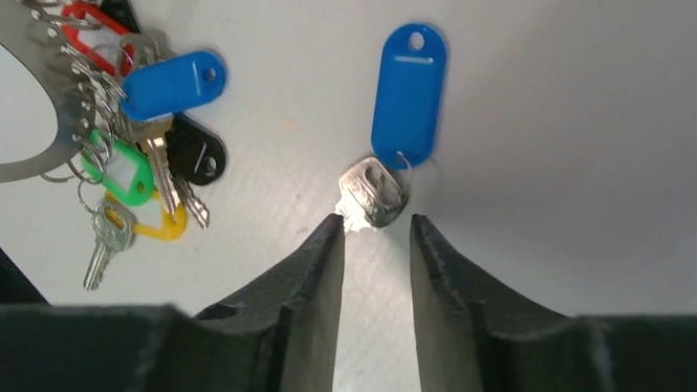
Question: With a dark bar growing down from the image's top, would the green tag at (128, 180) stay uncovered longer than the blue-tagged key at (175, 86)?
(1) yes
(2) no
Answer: (1)

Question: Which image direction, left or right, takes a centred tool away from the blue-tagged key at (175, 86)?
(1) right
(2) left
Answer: (1)

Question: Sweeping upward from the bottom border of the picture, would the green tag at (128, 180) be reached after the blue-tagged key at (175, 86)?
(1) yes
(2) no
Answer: (2)

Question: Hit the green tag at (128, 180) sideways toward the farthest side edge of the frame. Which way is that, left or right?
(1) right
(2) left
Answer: (1)

